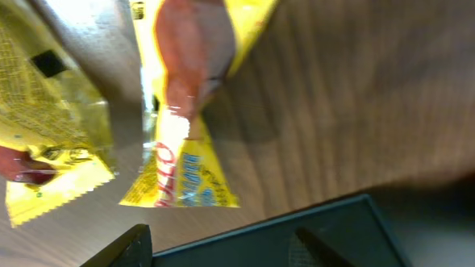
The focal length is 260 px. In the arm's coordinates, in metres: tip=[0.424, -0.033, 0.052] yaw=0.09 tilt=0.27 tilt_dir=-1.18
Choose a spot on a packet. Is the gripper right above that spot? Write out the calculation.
Packet: pixel (35, 131)
Where the gripper would land: (212, 185)
Error right in the picture ~ -0.065 m
Error up in the picture ~ 0.029 m
Picture right, in the arm's axes = (cos(yaw), sin(yaw)) = (cos(0.09), sin(0.09)) = (0.996, 0.090)
Picture up, in the arm's axes = (-sin(yaw), cos(yaw)) = (-0.090, 0.996)
Move = error right * picture right + error up * picture up = -0.065 * (0.996, 0.090) + 0.029 * (-0.090, 0.996) = (-0.067, 0.023) m
New position = tip + move = (0.424, -0.033) + (-0.067, 0.023) = (0.357, -0.010) m
Distance to move = sqrt((-0.067)**2 + 0.023**2) = 0.071 m
Lined up (within 0.02 m)? 0.071 >= 0.02, so no
